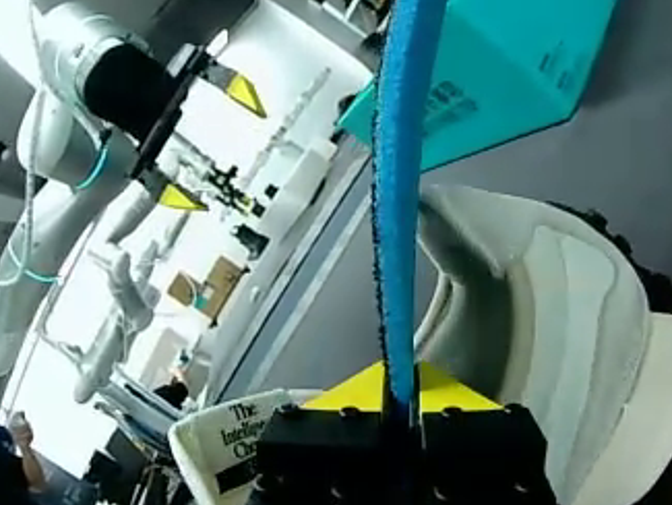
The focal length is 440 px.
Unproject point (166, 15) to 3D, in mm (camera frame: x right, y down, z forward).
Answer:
(-2077, -2632, 4233)

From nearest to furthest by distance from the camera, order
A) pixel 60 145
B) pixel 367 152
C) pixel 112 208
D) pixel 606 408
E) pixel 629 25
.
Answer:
pixel 606 408
pixel 629 25
pixel 60 145
pixel 367 152
pixel 112 208

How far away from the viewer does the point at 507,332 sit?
0.113 m

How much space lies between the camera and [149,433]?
1.925 meters

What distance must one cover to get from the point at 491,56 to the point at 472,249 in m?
0.253

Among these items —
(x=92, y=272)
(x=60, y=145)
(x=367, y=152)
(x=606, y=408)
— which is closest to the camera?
(x=606, y=408)

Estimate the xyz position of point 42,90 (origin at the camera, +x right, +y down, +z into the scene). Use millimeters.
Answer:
(-359, -175, 404)

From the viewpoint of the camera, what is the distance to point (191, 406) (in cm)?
252.6

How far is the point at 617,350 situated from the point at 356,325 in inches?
15.78

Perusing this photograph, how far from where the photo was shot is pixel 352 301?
56.5 cm

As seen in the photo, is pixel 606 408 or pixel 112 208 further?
pixel 112 208

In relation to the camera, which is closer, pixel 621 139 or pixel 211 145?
pixel 621 139

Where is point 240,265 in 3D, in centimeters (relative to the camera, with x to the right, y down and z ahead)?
(-99.6, 15.1, 447.9)

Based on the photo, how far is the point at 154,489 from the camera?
168.5cm

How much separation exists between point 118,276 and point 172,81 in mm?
1174

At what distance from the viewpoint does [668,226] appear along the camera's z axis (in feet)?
0.550

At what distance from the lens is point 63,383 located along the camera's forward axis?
14.000 ft

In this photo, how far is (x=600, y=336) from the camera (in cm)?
10.3

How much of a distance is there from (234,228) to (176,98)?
145.41 inches

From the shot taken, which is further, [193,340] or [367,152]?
[193,340]

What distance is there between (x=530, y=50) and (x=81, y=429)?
18.772 ft

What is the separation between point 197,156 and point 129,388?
3.719 feet

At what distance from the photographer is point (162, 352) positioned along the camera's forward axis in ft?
14.703
